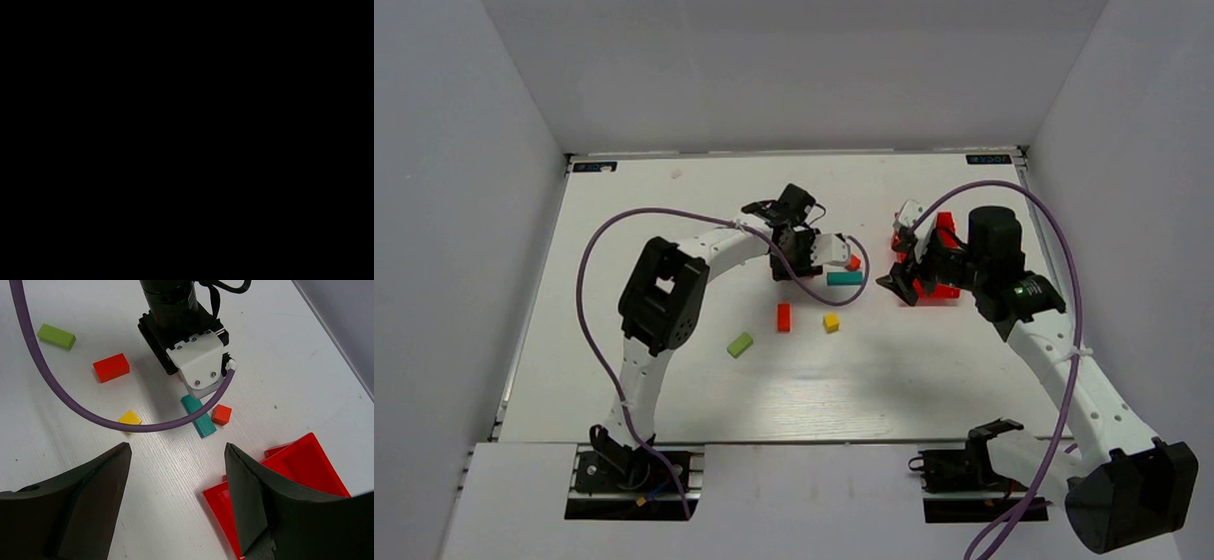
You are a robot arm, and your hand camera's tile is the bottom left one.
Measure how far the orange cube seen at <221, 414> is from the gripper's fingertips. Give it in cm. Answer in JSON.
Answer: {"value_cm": 23.2}
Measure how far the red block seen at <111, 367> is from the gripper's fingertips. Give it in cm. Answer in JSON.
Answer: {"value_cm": 25.4}
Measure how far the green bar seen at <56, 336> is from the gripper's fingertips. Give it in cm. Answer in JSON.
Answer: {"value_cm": 33.0}
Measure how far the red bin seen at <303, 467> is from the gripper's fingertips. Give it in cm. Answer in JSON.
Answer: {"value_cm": 29.1}
